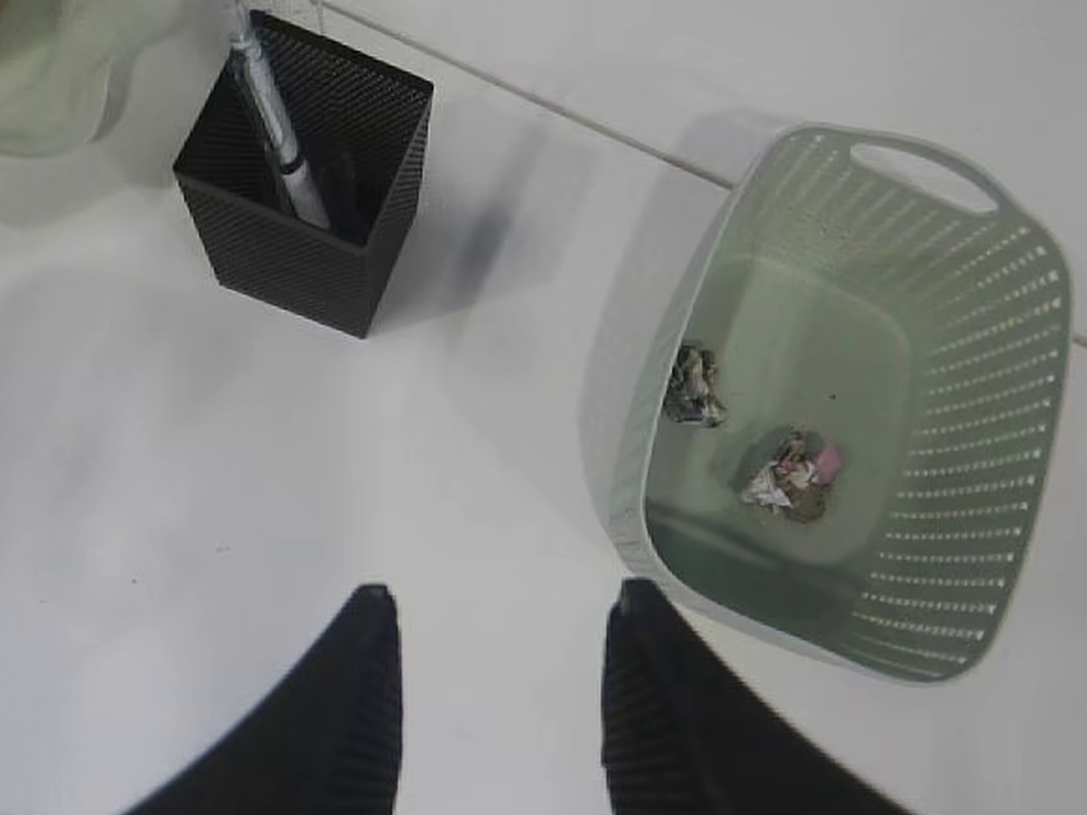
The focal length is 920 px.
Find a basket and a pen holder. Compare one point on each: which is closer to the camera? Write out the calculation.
Basket: pixel (883, 318), depth ≈ 46.6 cm
Pen holder: pixel (357, 111), depth ≈ 37.3 cm
Depths: 37.3 < 46.6
Closer: pen holder
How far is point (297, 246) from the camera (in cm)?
34.4
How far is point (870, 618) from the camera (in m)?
0.415
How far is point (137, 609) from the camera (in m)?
0.389
